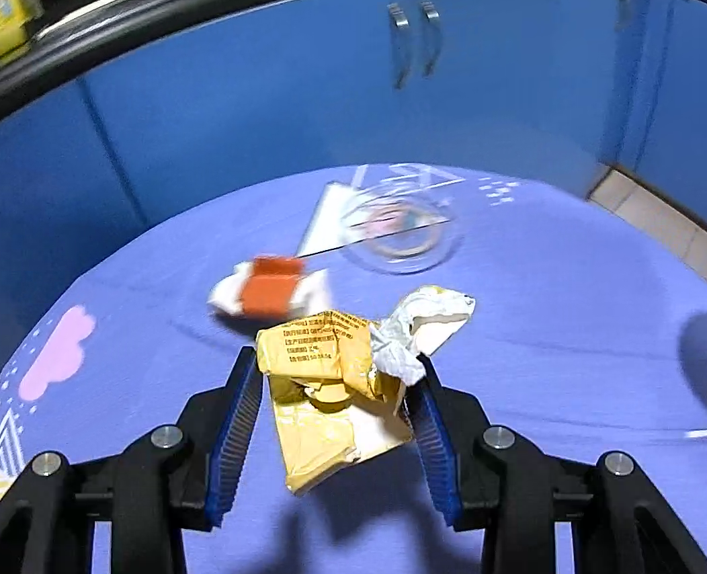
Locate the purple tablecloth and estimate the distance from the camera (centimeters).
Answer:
[535, 341], 22.9 centimeters

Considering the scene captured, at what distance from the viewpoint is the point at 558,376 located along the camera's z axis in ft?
0.694

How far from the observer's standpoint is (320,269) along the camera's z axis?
0.282 meters

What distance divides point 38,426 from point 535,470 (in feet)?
0.927

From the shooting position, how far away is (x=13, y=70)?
0.222 m

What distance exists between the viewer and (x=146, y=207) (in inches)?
15.05

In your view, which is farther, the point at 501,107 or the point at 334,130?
the point at 501,107

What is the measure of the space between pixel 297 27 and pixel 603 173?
1.281 m

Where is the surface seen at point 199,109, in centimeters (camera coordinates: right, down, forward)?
(-14.7, -16.9, 35.2)

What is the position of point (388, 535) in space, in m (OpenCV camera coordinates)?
(0.017, 0.115, 0.166)

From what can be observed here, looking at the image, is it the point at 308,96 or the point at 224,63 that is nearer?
the point at 224,63

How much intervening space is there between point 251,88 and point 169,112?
8.6 centimetres

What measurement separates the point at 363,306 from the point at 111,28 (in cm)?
31.1

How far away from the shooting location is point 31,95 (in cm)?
24.1

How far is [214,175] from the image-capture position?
0.408m

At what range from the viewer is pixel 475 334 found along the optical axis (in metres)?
0.237

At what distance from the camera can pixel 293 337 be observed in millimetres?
116

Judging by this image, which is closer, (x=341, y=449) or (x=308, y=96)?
(x=341, y=449)

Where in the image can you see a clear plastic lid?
(398, 236)
